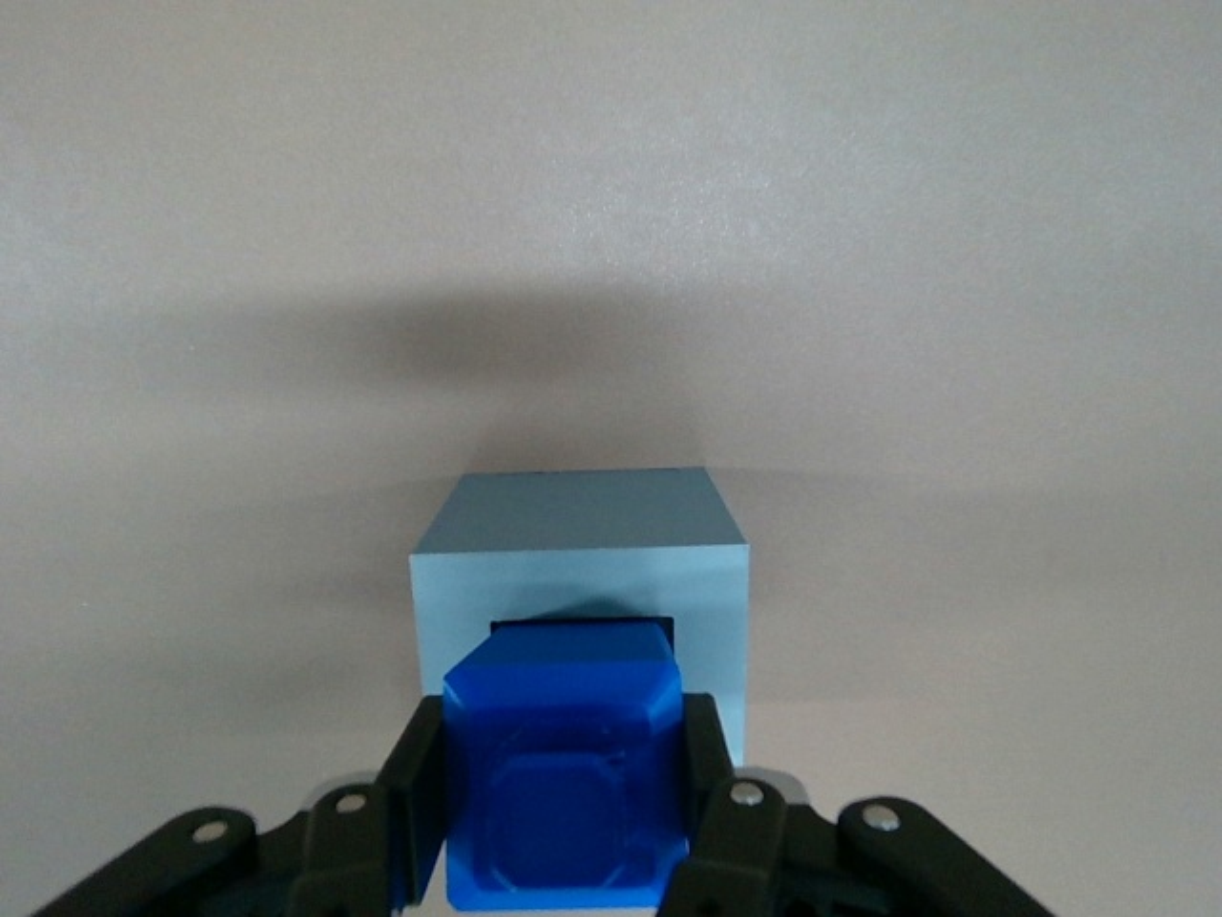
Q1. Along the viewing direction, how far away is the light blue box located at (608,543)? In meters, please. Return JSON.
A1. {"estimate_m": 0.20}

